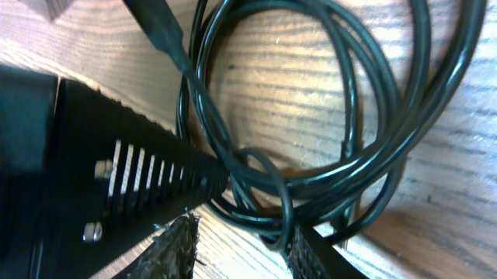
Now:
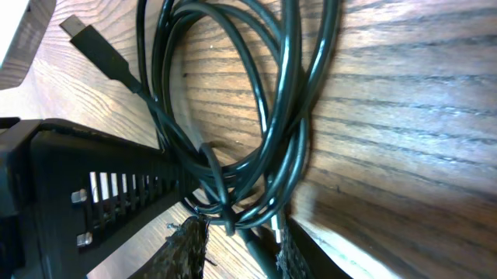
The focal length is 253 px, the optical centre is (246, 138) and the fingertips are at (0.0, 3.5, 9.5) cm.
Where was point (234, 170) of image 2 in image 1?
[300, 181]
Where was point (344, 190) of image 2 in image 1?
[437, 200]
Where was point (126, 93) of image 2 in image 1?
[131, 80]
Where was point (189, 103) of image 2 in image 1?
[231, 98]
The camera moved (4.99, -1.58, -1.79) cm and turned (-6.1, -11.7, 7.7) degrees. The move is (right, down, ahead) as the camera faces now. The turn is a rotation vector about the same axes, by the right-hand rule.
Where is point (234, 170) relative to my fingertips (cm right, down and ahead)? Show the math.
In image 1: (300, 181)
Lens distortion: small
With the camera's turn undone = (300, 181) rotated by (6.1, 11.7, -7.7) degrees = (360, 144)
Shift in x = 360 − 234 = 126 px
Pixels from centre = 360 − 246 = 114 px
Depth = (focal length × move right − pixels from centre × move ahead) / shift = (253 × 4.99 − 114 × (-1.79)) / 126 = (1262.47 − (-204.06)) / 126 = 1466.53 / 126 = 11.6 cm
Right of the camera = (x − centre x) × depth / focal length = (234 − 246) × 11.6 / 253 = -0.6 cm
Down from the camera = (y − centre y) × depth / focal length = (170 − 138) × 11.6 / 253 = 1.5 cm
From the fingertips = (right, down, depth) − fingertips = (-0.6, 1.5, 11.6) − (0.0, 3.5, 9.5) = (-0.6, -2.0, 2.1) cm
Is that point where the fingertips would close? no
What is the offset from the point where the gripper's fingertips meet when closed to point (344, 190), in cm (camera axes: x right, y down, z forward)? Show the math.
In image 1: (437, 200)
Lens distortion: small
With the camera's turn undone = (437, 200) rotated by (6.1, 11.7, -7.7) degrees = (536, 147)
Shift in x = 536 − 344 = 192 px
Pixels from centre = 536 − 246 = 290 px
Depth = (focal length × move right − pixels from centre × move ahead) / shift = (253 × 4.99 − 290 × (-1.79)) / 192 = (1262.47 − (-519.1)) / 192 = 1781.57 / 192 = 9.3 cm
Right of the camera = (x − centre x) × depth / focal length = (344 − 246) × 9.3 / 253 = 3.6 cm
Down from the camera = (y − centre y) × depth / focal length = (190 − 138) × 9.3 / 253 = 1.9 cm
From the fingertips = (right, down, depth) − fingertips = (3.6, 1.9, 9.3) − (0.0, 3.5, 9.5) = (3.6, -1.6, -0.2) cm
Is that point where the fingertips would close? maybe
